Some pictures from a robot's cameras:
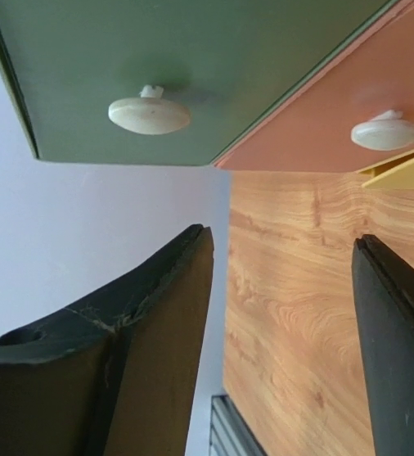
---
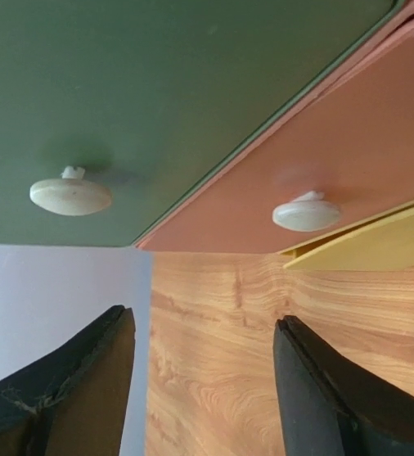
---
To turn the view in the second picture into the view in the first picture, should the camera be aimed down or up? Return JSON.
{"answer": "down"}
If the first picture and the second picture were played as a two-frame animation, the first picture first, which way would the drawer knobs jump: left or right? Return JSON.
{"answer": "left"}
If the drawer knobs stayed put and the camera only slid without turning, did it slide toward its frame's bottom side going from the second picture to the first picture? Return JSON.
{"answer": "yes"}
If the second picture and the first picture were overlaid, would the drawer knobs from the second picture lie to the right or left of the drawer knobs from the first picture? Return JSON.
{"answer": "left"}
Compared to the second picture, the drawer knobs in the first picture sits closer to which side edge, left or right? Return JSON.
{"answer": "right"}
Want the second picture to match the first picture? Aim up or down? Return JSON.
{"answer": "down"}
